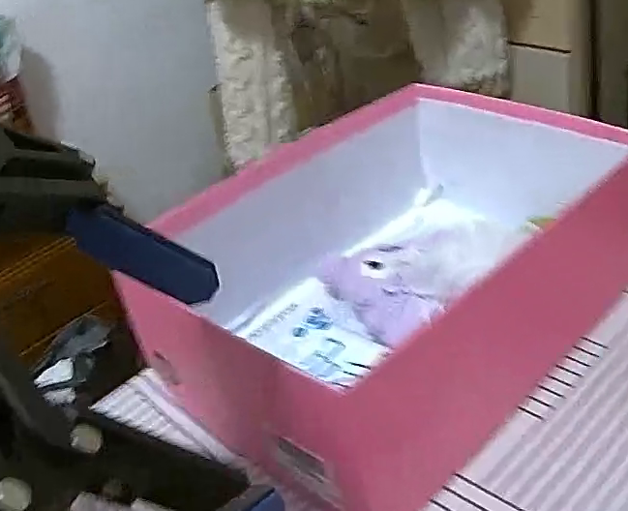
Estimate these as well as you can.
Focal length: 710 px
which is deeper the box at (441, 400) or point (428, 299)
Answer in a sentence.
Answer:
Point (428, 299) sits farther back.
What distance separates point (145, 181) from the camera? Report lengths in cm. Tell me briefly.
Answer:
172.7 centimeters.
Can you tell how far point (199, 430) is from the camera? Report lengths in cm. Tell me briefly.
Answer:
Approximately 44.1 centimeters.
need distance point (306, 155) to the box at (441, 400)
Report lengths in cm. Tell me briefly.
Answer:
Looks like 23.3 centimeters.
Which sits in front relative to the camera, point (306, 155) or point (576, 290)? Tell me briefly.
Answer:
Point (576, 290).
